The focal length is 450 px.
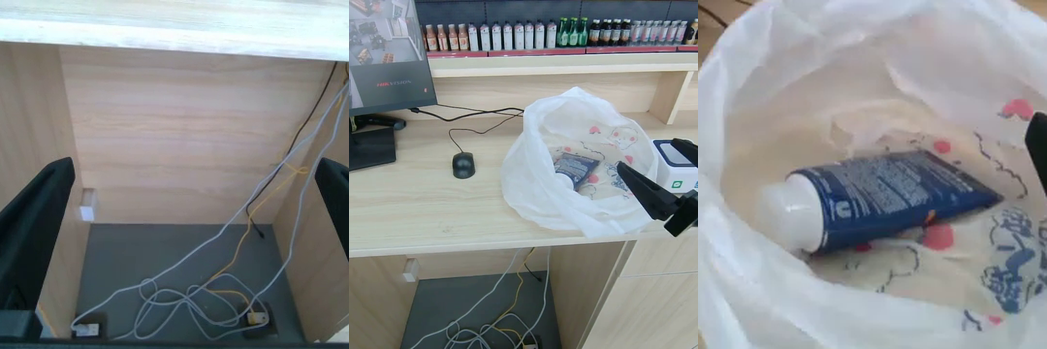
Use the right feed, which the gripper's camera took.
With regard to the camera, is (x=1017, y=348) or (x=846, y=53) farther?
(x=846, y=53)

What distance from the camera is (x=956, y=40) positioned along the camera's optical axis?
0.379m

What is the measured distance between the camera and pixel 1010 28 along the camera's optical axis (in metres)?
0.359

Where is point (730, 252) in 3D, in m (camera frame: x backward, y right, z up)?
(-0.213, -0.069, -0.038)

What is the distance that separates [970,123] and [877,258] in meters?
0.173

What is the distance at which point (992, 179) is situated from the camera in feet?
1.319

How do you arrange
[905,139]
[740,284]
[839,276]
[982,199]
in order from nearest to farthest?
[740,284]
[839,276]
[982,199]
[905,139]

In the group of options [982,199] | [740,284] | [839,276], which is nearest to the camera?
[740,284]

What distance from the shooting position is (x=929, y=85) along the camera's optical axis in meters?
0.426

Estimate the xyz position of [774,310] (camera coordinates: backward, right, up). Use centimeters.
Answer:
(-20.7, -4.5, -6.3)

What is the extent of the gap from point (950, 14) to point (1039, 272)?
20.1 cm

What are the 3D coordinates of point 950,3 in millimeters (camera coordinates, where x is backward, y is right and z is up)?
(-354, 60, 133)

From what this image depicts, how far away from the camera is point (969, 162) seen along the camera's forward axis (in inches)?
16.75

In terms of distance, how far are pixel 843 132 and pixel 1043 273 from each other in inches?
8.50

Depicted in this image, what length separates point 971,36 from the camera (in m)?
0.372

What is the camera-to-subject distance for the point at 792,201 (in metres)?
0.287

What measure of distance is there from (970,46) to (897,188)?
0.138m

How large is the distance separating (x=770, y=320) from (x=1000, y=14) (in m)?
0.283

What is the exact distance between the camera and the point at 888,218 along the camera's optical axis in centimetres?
31.3

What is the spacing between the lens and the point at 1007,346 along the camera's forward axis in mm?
222

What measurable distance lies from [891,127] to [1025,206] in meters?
0.147

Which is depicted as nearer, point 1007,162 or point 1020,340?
point 1020,340

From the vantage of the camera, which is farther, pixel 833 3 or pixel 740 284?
pixel 833 3
